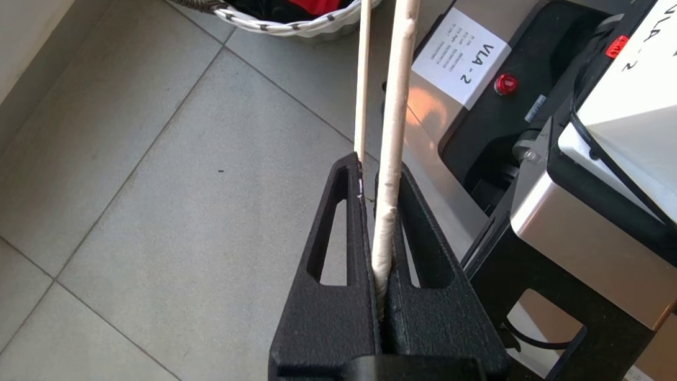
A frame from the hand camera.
Question: Which is nearer to us in this shot, the spot at (x=504, y=137) or the spot at (x=239, y=303)?
Answer: The spot at (x=504, y=137).

Question: The spot at (x=231, y=21) and the spot at (x=20, y=82): which of them is farther from the lens?
Answer: The spot at (x=20, y=82).

Question: What's the camera's distance to the spot at (x=128, y=163) in millimeters? No need to be exact.
Answer: 811 mm.

Question: Would you say the spot at (x=211, y=150) sits under 400 mm away from the camera? Return a boolean.
Answer: False

Question: What's the camera depth reading for the spot at (x=622, y=271) in millimeters? No need to be exact.
Answer: 340 mm.

